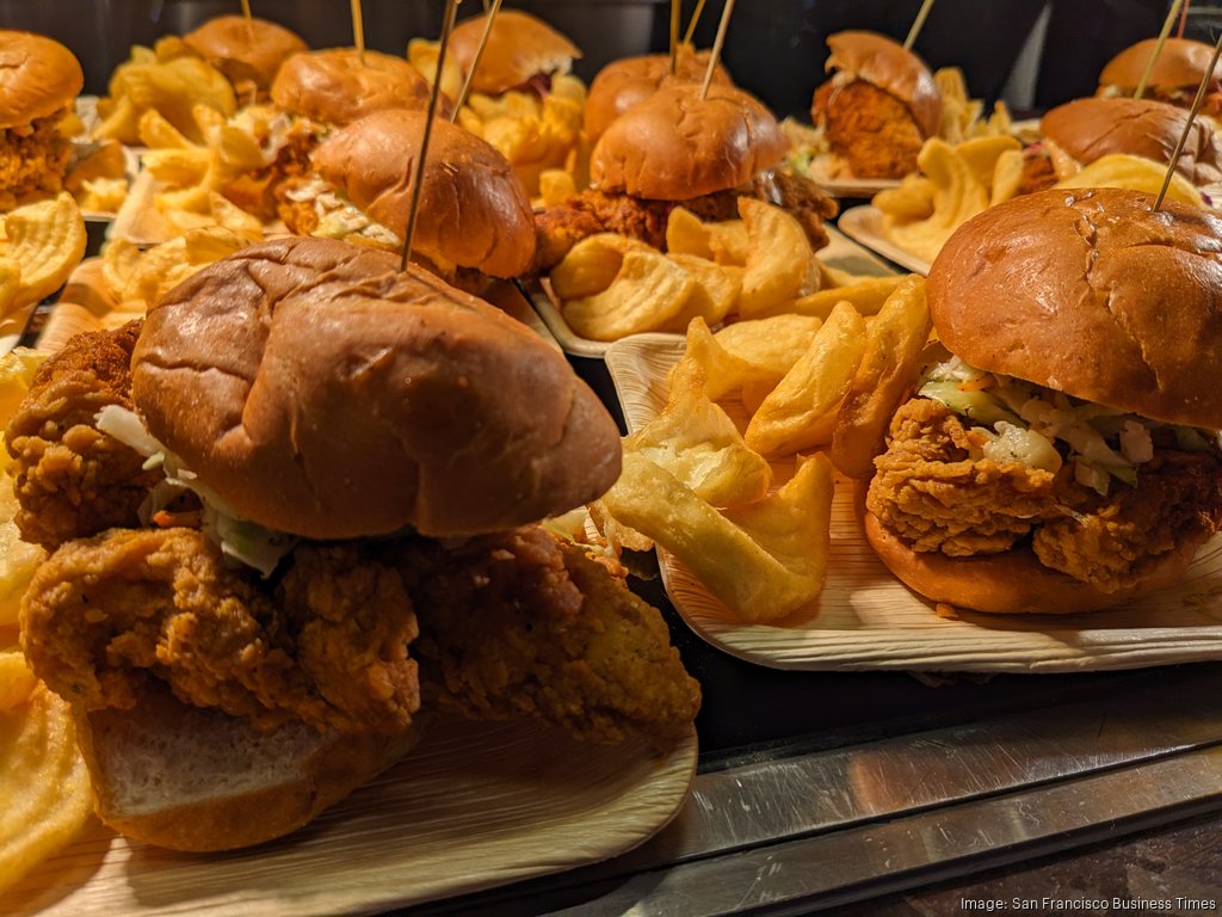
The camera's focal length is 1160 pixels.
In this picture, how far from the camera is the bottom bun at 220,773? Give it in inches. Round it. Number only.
10

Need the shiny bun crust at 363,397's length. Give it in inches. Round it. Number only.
4

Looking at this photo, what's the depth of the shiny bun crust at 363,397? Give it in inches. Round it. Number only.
9

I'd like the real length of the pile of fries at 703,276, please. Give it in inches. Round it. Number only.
6

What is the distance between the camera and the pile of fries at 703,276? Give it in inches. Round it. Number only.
19

